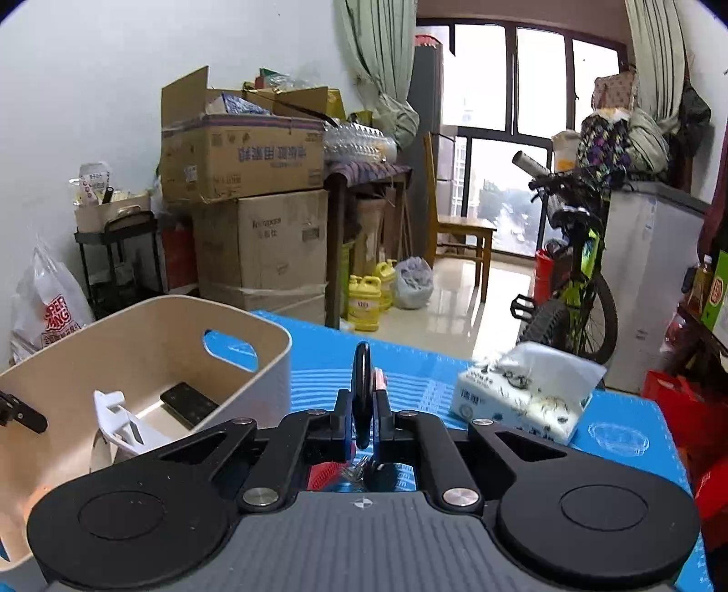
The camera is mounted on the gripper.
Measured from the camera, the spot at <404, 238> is 80in away.
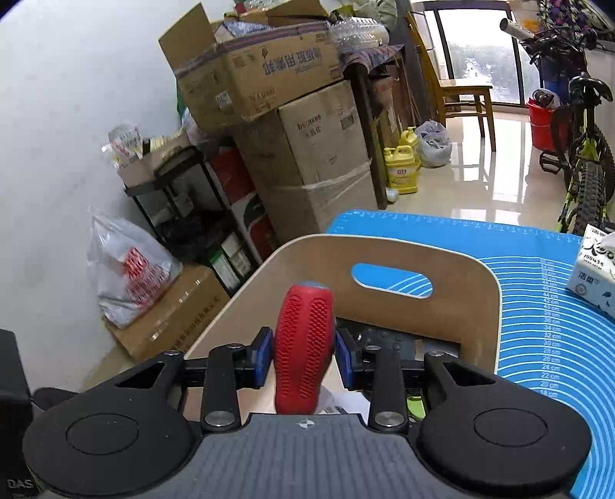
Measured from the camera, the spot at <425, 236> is 16in away.
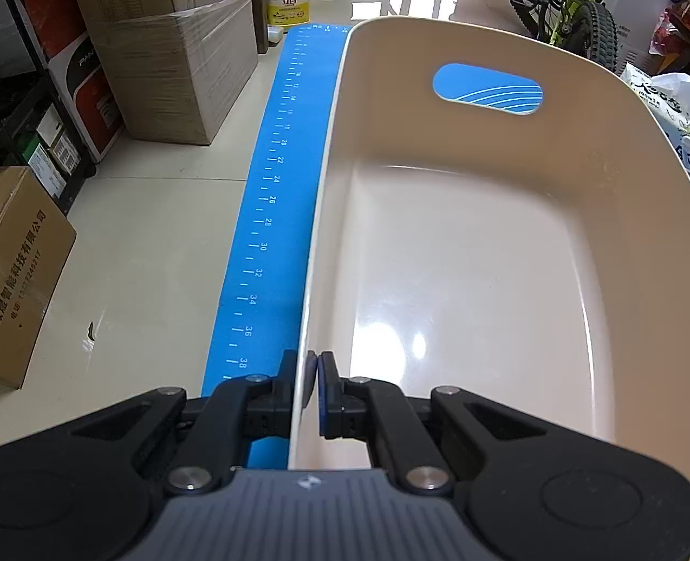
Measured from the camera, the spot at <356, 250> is 10in away.
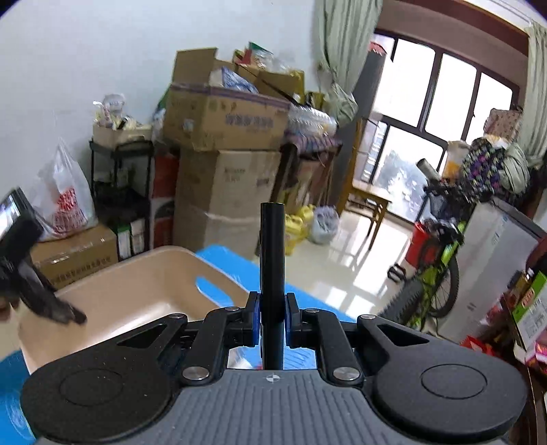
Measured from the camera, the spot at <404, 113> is 96in away.
